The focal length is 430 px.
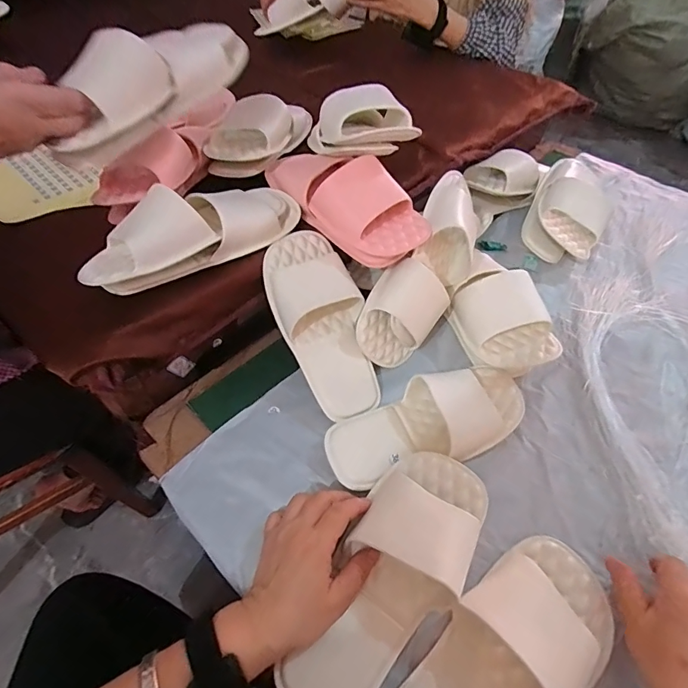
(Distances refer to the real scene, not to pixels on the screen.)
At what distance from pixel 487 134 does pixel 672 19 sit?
2.111 meters

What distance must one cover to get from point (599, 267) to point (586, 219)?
0.245ft

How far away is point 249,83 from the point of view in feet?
2.343

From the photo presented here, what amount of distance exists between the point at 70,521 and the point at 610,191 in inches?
53.96

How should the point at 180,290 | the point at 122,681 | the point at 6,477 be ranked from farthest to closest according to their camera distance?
the point at 6,477 → the point at 180,290 → the point at 122,681

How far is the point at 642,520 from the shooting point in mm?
412

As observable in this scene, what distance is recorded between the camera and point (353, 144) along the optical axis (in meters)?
0.483

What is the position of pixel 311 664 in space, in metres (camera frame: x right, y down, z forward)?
(-0.025, 0.248, 0.335)

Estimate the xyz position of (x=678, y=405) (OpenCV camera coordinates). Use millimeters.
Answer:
(397, 72, 512)

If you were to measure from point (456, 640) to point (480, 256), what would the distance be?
44.3 cm

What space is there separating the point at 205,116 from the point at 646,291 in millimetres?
710

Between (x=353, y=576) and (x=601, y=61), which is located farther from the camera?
(x=601, y=61)

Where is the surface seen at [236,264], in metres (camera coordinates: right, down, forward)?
(-0.121, -0.090, 0.488)

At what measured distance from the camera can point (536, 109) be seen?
2.583 ft

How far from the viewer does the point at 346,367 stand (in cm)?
49.4

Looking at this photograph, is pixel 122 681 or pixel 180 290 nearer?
pixel 122 681

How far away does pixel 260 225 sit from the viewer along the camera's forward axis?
19.81 inches

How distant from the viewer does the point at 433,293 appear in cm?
49.8

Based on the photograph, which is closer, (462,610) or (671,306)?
(462,610)

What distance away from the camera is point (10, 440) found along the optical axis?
644mm

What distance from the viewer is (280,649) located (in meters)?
0.318

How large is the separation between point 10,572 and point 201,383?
0.916 m

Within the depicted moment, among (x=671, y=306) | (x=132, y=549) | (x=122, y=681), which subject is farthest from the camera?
(x=132, y=549)
